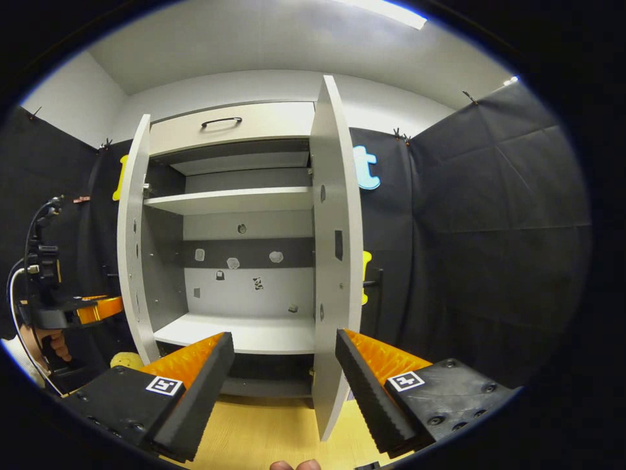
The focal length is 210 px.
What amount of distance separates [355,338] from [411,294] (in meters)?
1.061

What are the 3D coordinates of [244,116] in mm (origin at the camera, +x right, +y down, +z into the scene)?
(-172, -373, 467)

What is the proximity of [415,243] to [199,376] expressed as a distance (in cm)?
115.4

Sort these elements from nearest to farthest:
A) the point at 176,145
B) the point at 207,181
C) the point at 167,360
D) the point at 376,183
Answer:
the point at 167,360 < the point at 176,145 < the point at 207,181 < the point at 376,183

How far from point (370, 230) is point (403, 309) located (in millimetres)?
537

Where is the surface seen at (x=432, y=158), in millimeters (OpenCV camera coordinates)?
(654, -459, 923)

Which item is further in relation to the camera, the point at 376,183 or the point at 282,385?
the point at 376,183

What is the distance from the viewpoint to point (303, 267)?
76.8cm

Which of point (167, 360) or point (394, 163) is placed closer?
point (167, 360)

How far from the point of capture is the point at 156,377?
0.053 m

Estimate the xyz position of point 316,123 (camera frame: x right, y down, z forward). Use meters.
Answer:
(0.016, -0.251, 0.363)

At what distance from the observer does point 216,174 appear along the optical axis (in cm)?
71.8

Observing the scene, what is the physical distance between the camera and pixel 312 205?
2.244ft

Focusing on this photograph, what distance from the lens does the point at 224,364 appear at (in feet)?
0.343

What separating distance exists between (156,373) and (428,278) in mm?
1108

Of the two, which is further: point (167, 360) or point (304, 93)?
point (304, 93)

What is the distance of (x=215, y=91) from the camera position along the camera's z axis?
983 mm

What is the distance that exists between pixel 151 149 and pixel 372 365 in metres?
0.657

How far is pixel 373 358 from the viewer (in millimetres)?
98

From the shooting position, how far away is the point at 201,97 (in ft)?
3.148

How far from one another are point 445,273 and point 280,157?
885 mm

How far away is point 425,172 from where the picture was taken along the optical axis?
98.6 cm

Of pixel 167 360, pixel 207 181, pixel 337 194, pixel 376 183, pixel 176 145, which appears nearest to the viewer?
pixel 167 360
